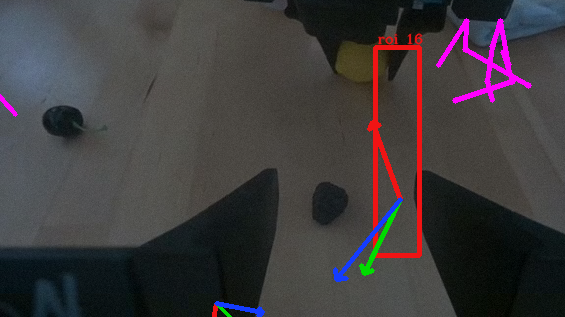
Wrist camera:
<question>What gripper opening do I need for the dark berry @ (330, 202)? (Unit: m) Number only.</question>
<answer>0.022</answer>
